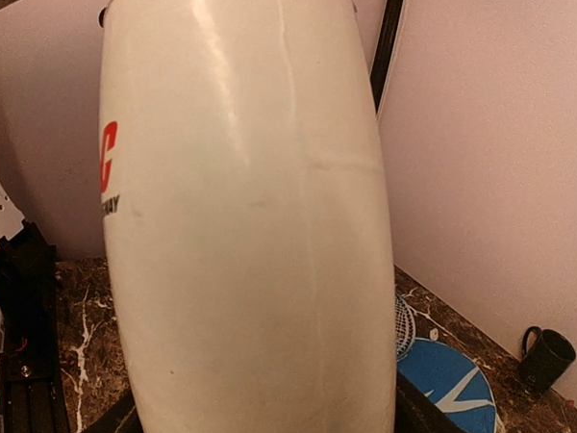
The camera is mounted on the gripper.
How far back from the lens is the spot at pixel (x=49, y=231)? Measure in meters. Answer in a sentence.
It's about 0.503 m away.

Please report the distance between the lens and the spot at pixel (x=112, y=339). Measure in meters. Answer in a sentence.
The spot at pixel (x=112, y=339) sits about 0.384 m away.

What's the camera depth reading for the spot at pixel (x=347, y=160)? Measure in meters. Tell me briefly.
Maybe 0.057 m.

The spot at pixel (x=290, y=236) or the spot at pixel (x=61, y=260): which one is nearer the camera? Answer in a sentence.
The nearer one is the spot at pixel (x=290, y=236).

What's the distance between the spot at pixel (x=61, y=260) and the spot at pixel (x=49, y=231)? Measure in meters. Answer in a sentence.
It comes to 0.068 m.

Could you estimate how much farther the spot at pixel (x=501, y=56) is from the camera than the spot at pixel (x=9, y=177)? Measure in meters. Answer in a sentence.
It's 0.110 m farther away.

